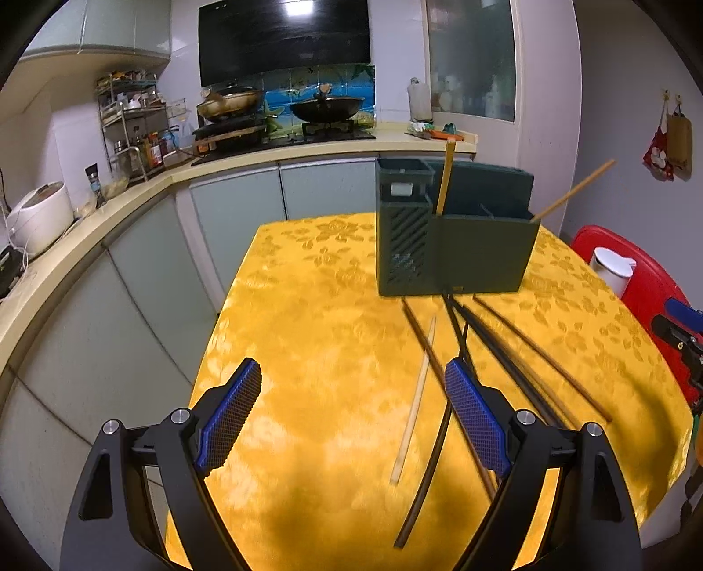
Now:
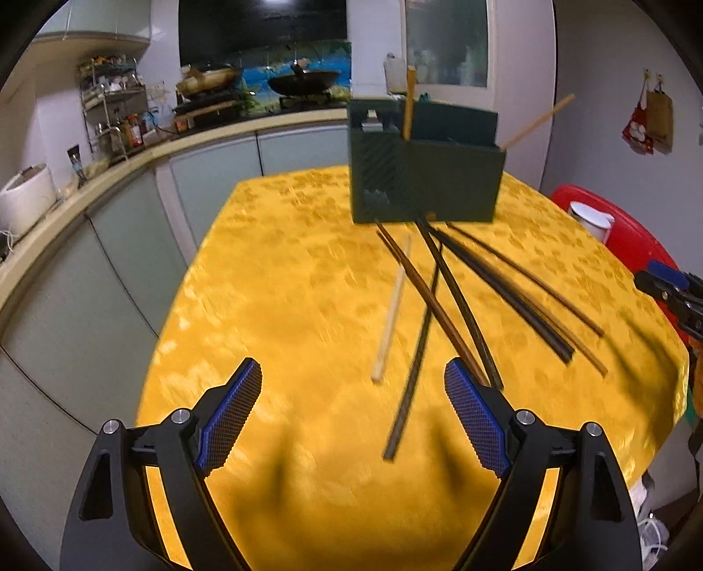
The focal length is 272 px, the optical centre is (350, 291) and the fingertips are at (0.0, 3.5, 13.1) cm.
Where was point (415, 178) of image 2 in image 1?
[445, 254]
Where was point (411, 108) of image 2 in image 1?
[446, 184]
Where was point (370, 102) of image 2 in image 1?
[400, 163]
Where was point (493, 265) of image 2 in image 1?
[515, 350]
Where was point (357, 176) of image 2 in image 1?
[385, 251]
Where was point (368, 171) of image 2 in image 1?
[398, 247]
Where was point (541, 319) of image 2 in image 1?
[553, 412]
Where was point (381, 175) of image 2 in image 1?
[410, 251]
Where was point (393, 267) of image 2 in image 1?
[417, 356]
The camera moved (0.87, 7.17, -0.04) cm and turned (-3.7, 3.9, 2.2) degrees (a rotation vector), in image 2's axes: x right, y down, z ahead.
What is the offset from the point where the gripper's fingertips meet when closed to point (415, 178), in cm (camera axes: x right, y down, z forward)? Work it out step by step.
Match in image 1: (445, 254)
Lens distortion: too large to triangulate
Depth ≈ 30.7 cm
Right of the camera ≈ 8.0 cm
Down from the camera ≈ -13.9 cm
Offset = (right, down, depth) − fingertips = (8.0, -13.9, 30.7) − (0.0, 3.5, 13.1) = (8.0, -17.4, 17.6) cm
Would closing now pinch that exact spot? no
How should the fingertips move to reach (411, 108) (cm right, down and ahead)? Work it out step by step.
Match in image 1: (446, 184)
Lens distortion: too large to triangulate
Depth ≈ 23.4 cm
Right of the camera ≈ 6.4 cm
Down from the camera ≈ -19.4 cm
Offset = (right, down, depth) − fingertips = (6.4, -19.4, 23.4) − (0.0, 3.5, 13.1) = (6.4, -22.9, 10.3) cm
Would closing now pinch that exact spot? no
